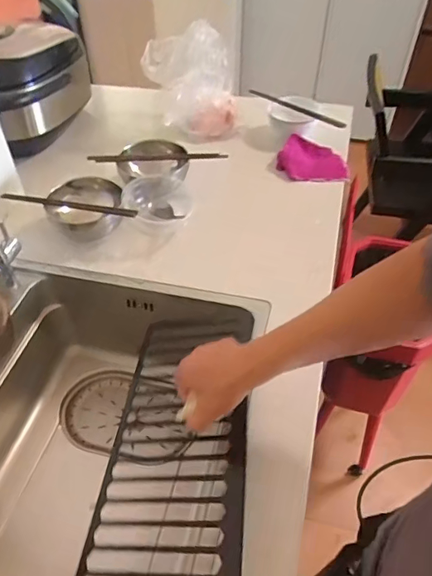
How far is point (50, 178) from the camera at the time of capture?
1.04 m

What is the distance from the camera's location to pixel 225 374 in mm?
480

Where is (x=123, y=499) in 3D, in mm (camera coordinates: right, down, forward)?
(-105, 238, 510)

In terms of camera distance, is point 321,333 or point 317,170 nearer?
point 321,333

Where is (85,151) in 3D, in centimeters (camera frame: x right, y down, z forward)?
(-30.3, -31.5, 109.4)

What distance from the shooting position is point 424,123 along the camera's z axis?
58.36 inches

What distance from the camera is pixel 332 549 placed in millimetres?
1239

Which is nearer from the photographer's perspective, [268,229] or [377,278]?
[377,278]

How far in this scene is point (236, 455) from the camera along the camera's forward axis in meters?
0.52

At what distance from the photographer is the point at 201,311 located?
74.1 cm

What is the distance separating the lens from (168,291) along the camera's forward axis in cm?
74.4

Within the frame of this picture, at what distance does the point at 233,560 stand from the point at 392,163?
3.746ft

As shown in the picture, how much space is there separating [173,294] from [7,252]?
26.5 cm

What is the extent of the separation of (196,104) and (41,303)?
0.52 metres

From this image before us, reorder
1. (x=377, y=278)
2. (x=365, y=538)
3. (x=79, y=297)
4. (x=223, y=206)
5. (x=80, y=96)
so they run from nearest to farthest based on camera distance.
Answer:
1. (x=377, y=278)
2. (x=365, y=538)
3. (x=79, y=297)
4. (x=223, y=206)
5. (x=80, y=96)

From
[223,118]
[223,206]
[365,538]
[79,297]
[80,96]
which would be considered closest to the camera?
[365,538]

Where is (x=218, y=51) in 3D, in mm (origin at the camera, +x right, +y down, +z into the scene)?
(3, -452, 931)

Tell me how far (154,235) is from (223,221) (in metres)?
0.18

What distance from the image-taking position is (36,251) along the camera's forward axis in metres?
0.92

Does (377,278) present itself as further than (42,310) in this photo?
No

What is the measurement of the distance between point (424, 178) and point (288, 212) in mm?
551

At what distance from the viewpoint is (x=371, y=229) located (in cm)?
187.9
